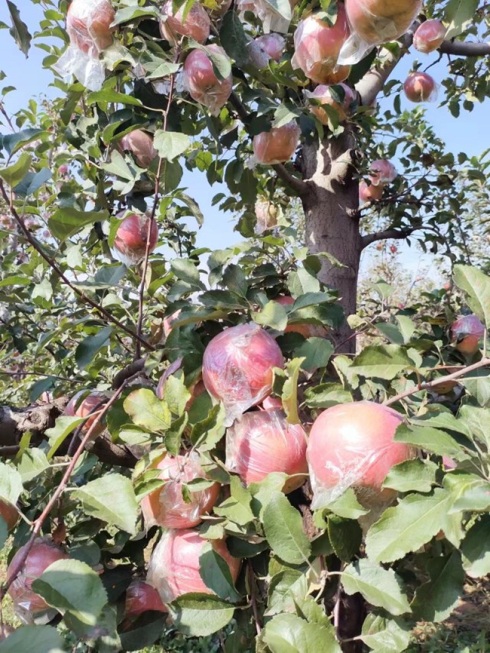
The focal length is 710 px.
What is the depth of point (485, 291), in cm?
67.3
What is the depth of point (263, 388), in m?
0.696
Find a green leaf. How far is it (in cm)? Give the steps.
Pixel: (407, 525)
Edge pixels: (368, 555), (449, 495)
Apparent size = √((449 − 368)² + (555 − 495)²) = 101 px
True size ≈ 8.0 cm
Depth = focal length × true size ÷ apparent size = 710 × 8.0 ÷ 101 = 56.2 cm
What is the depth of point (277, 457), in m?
0.669
